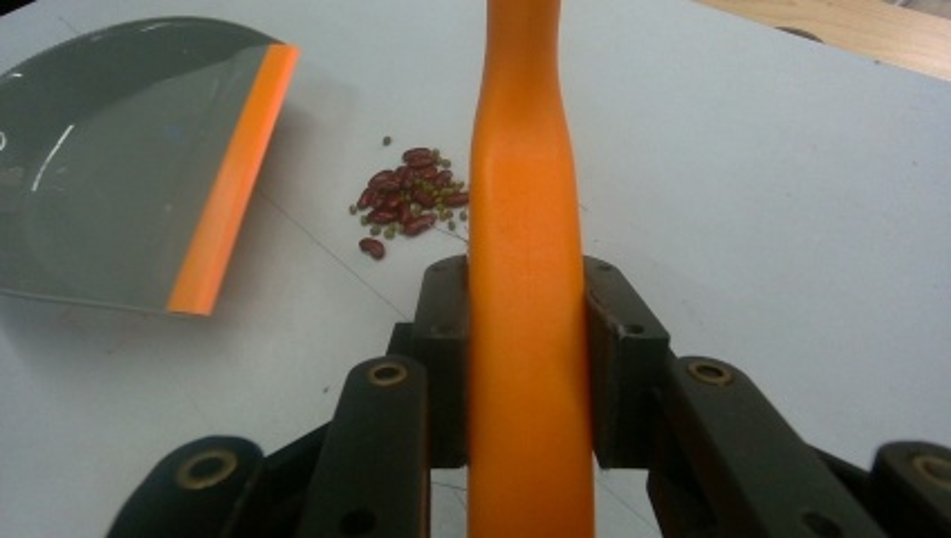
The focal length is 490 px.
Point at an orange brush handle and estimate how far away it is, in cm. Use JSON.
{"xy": [530, 418], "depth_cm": 8.2}
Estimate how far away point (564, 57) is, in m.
0.320
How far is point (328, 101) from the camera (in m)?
0.318
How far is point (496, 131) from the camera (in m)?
0.105
